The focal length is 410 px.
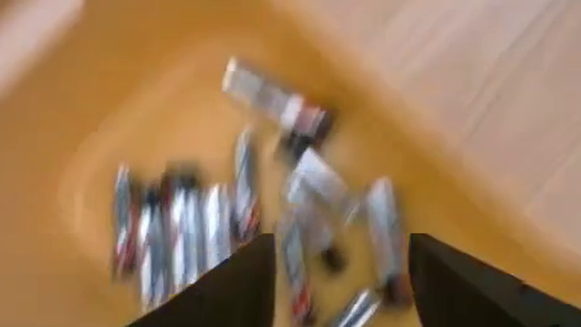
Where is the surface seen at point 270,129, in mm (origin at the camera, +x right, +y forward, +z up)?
(-8, 178, 14)

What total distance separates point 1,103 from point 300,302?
0.467 ft

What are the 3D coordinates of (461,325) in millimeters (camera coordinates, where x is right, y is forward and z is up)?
(33, 76, -31)

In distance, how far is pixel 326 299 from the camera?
0.167m

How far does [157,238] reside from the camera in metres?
0.167

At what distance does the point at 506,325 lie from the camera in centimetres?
6.2

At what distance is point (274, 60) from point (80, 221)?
10.9 cm

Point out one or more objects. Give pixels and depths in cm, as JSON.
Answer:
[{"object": "batteries", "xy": [237, 223], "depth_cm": 16.8}]

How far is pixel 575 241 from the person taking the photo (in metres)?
0.164

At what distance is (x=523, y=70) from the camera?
0.564 feet

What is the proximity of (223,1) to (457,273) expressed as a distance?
14.7 centimetres

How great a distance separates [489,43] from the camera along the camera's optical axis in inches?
6.85

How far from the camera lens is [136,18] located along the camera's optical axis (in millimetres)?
170

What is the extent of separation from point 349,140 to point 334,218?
0.034 meters

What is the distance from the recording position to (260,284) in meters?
0.095
